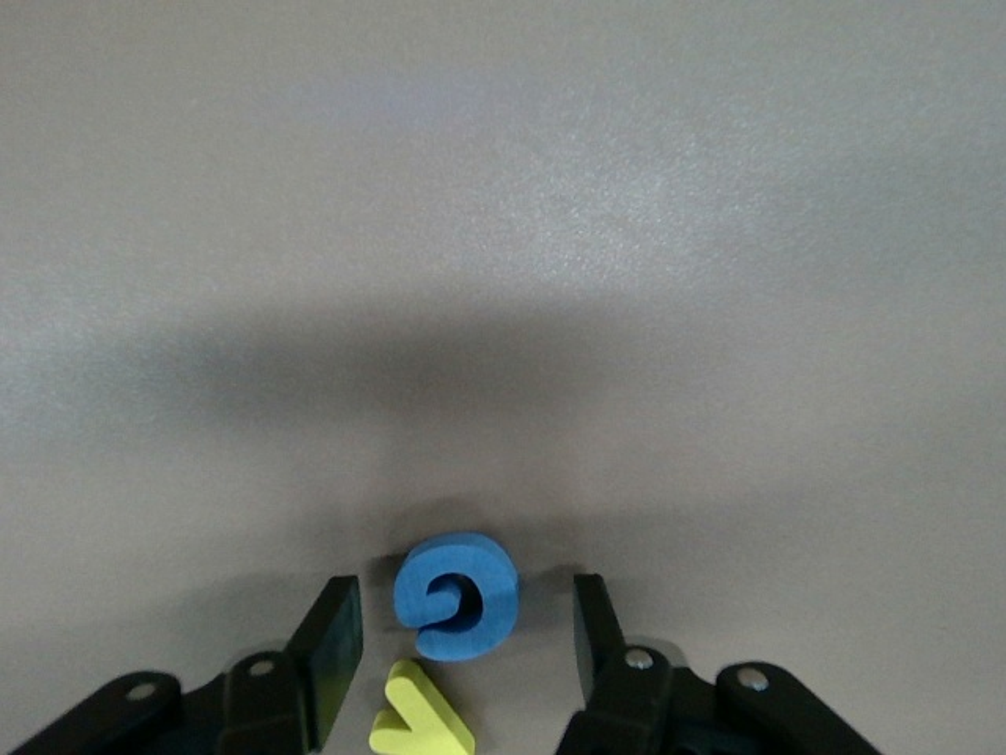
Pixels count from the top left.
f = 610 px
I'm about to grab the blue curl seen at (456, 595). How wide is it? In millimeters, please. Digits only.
32
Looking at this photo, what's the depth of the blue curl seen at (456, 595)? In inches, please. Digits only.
6.1
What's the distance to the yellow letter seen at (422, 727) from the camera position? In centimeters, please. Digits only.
16.1
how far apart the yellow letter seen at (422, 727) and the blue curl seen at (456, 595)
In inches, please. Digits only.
1.5
